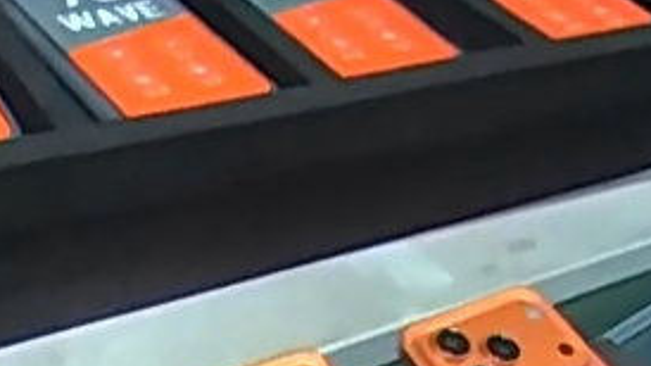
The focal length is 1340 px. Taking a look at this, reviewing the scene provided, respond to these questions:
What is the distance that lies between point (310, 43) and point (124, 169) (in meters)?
0.120

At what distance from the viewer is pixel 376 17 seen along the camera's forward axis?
669 mm

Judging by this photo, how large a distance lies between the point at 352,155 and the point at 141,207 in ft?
0.322

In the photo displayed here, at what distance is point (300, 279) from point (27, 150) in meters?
0.155

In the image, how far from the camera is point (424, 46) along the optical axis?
0.641 m

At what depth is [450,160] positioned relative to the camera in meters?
0.626

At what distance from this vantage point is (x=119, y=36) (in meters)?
0.616

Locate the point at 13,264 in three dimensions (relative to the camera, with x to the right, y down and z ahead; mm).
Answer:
(-124, 33, 529)

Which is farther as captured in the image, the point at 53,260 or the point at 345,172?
the point at 345,172

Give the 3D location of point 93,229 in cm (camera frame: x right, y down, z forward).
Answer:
(-9.5, 1.9, 54.9)

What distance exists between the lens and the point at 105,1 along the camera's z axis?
64.3cm

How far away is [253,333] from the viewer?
1.891ft

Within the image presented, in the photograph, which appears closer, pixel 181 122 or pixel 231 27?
pixel 181 122

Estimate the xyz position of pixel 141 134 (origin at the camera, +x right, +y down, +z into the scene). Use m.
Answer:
(-0.075, -0.020, 0.546)

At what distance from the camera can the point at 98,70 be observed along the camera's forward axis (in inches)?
23.12

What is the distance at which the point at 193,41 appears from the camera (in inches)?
24.41

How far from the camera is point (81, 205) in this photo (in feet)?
1.776

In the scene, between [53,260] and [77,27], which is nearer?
[53,260]

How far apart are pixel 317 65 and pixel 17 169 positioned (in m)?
0.148

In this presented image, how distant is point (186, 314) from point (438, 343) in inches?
4.18

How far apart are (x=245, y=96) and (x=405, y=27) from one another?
0.397ft
